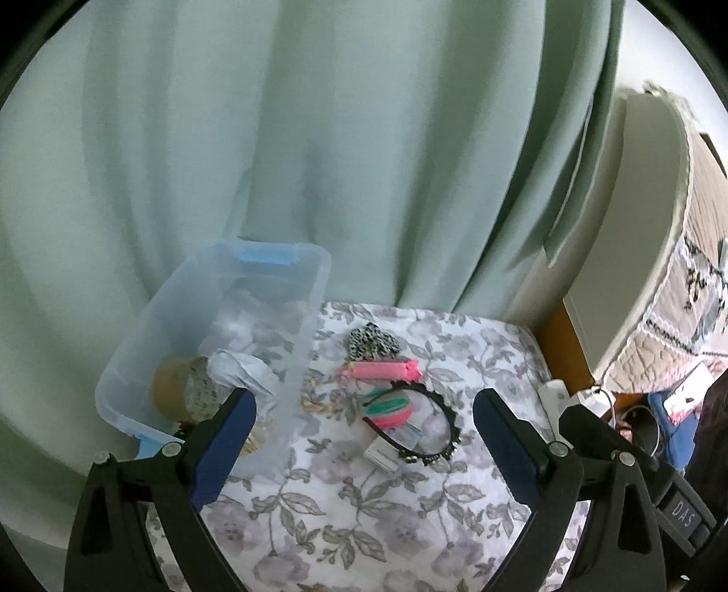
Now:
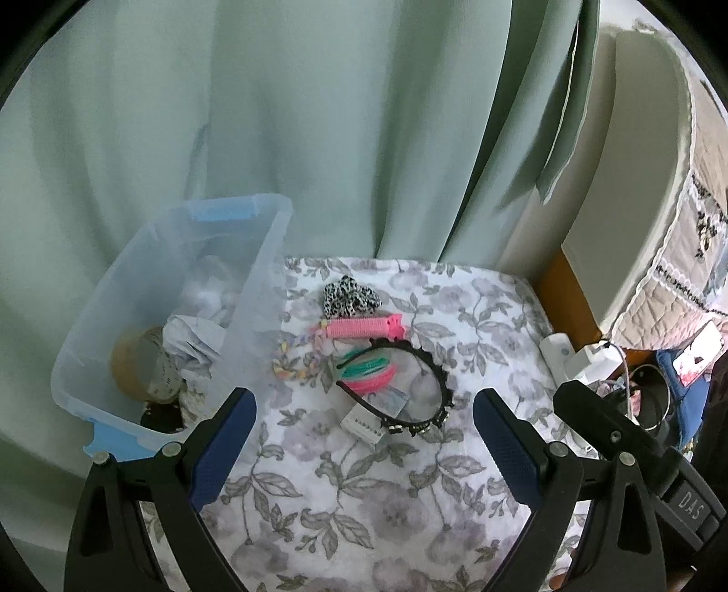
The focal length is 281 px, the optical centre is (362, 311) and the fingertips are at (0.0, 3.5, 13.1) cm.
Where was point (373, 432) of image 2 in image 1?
[391, 462]
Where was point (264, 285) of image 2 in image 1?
[301, 327]
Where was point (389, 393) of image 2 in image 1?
[406, 429]
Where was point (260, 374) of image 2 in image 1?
[292, 406]
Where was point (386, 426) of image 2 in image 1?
[403, 456]
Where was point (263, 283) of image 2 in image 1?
[300, 325]
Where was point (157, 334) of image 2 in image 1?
[198, 363]
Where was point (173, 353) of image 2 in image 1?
[217, 382]
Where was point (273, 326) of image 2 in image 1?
[304, 364]
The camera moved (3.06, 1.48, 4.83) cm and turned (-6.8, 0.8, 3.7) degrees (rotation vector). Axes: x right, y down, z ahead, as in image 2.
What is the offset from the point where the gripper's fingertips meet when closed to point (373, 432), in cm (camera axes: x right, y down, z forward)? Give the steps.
In image 1: (391, 462)
Lens distortion: too large to triangulate
Depth: about 27.0 cm
Right of the camera: about 1.1 cm
Down from the camera: about 12.5 cm
Offset = (right, down, depth) - fingertips = (1.1, 12.5, 27.0) - (0.0, 3.5, 13.1) = (1.1, 9.0, 13.9) cm
Between the fingers? no
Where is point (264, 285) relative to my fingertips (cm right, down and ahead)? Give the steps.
In image 1: (301, 327)
Lens distortion: too large to triangulate
Depth: about 22.3 cm
Right of the camera: about -8.1 cm
Down from the camera: about -2.1 cm
Offset = (right, down, depth) - fingertips = (-8.1, -2.1, 22.3) - (0.0, 3.5, 13.1) = (-8.1, -5.6, 9.2) cm
Between the fingers? no
